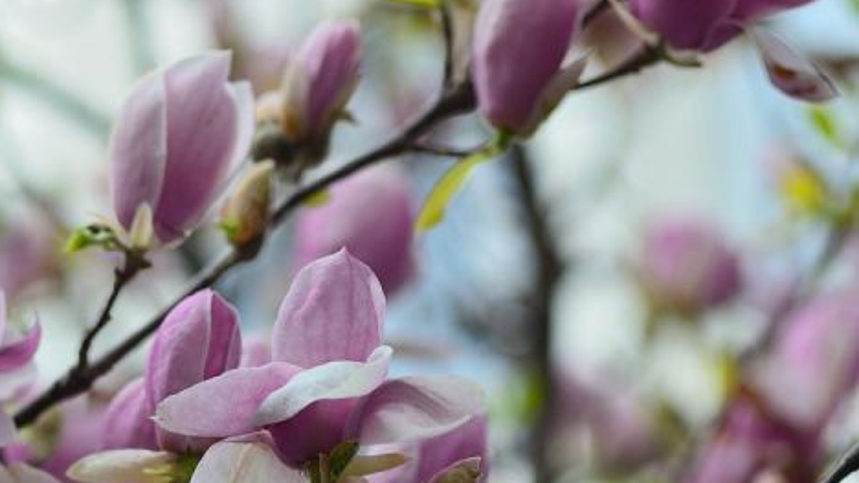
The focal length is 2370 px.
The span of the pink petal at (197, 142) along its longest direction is 6.6 cm.
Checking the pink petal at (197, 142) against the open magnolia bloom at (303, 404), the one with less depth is the open magnolia bloom.
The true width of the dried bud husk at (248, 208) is 1.7 cm.
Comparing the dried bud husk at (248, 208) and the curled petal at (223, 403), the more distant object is the dried bud husk.
